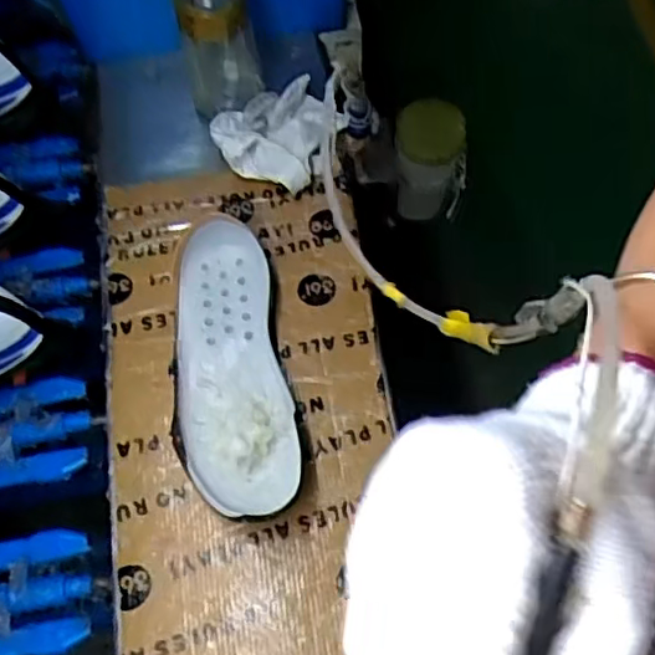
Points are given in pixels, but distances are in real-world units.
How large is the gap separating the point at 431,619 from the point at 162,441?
1.514 feet

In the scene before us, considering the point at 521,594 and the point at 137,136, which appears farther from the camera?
the point at 137,136

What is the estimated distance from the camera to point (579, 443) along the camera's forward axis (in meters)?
0.211

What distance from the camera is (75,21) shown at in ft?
2.607

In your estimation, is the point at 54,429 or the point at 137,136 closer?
the point at 54,429

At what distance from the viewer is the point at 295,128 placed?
0.715 metres

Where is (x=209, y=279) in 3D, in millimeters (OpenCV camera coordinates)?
(-101, -41, 659)

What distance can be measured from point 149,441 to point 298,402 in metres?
0.124

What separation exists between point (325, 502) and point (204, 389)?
13.3 centimetres

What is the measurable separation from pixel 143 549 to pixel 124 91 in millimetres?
478

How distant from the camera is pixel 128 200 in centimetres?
71.4

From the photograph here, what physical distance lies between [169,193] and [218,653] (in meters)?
0.399

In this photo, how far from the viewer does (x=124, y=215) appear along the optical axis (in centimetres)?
70.8

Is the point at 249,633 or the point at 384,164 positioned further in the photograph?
the point at 384,164

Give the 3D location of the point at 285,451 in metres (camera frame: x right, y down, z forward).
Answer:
(-0.033, 0.096, 0.591)

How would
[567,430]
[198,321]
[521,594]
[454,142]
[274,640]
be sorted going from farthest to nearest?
[454,142] → [198,321] → [274,640] → [567,430] → [521,594]

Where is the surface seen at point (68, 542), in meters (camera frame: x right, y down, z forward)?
(-0.209, 0.174, 0.625)

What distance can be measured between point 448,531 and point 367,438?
43.1cm

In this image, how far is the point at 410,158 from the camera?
31.02 inches

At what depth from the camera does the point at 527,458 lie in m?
0.190

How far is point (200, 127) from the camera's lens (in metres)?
0.750

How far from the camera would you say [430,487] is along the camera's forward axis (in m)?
0.199

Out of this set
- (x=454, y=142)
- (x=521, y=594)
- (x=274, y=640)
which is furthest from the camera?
(x=454, y=142)
